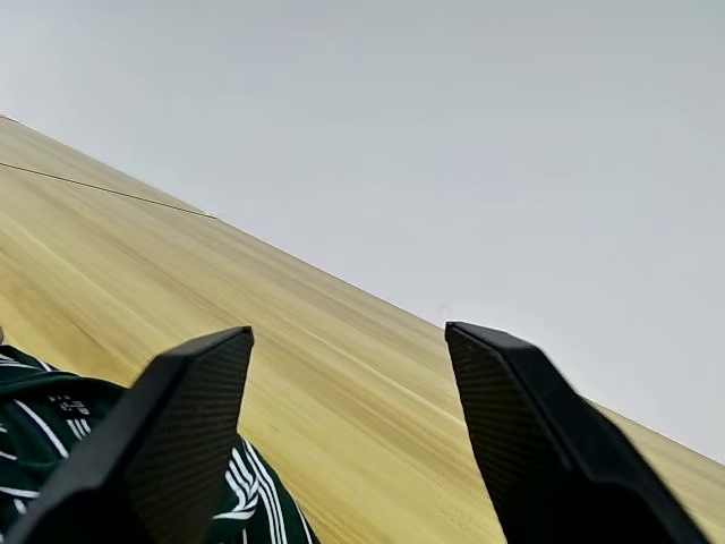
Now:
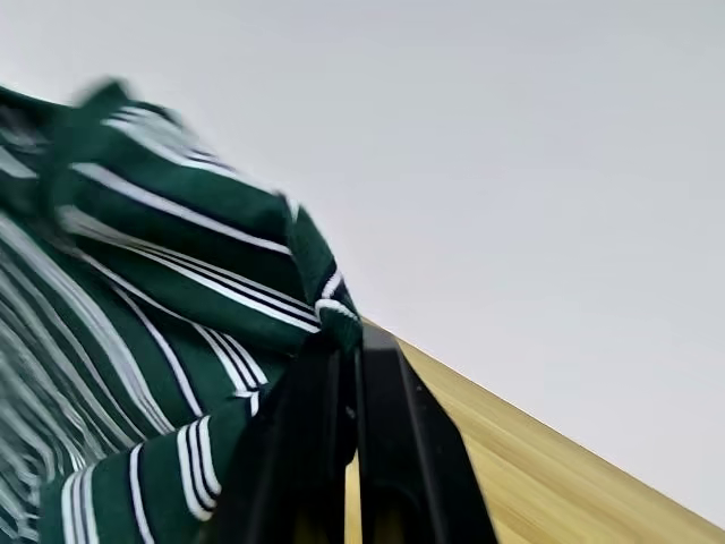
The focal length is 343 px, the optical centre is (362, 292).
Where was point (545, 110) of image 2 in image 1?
[592, 69]
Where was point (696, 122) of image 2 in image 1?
[699, 65]
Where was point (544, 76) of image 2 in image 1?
[589, 46]
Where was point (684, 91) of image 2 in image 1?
[687, 46]
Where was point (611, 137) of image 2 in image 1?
[642, 81]
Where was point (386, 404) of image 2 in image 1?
on the gripper
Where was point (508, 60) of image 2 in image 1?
[561, 39]
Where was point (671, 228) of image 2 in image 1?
[695, 138]
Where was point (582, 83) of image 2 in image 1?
[617, 48]
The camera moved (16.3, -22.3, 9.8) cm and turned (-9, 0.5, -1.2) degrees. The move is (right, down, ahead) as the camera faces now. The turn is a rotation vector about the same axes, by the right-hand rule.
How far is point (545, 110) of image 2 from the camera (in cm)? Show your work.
In image 1: (592, 69)
Lens distortion: small
With the camera's turn undone = (592, 69) rotated by (9, -0.5, 1.2) degrees = (622, -10)
Shift in y = -10 - 110 = -120 px
Pixels from centre = -10 - 292 = -302 px
Depth = (focal length × move down - pixels from centre × move ahead) / shift = (343 × (-22.3) - (-302) × 9.8) / (-120) = (-7648.9 - (-2959.6)) / (-120) = -4689.3 / (-120) = 39.1 cm
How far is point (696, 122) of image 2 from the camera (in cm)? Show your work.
In image 1: (699, 65)
Lens distortion: too large to triangulate
Estimated depth ≈ 33.1 cm
